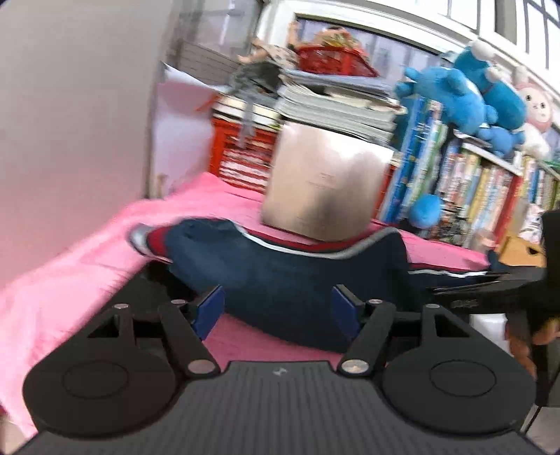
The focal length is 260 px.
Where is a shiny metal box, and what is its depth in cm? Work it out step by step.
Position in the image: (326, 182)
Endpoints: (270, 170), (377, 201)
Size in the image = √((377 - 270)² + (201 - 170)²) = 111 px
True size ≈ 15.6 cm
Depth = focal length · true size / size in the image = 260 · 15.6 / 111 = 36.5 cm
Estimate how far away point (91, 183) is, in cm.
23.9
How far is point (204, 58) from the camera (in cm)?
40.2
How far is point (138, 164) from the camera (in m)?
0.313
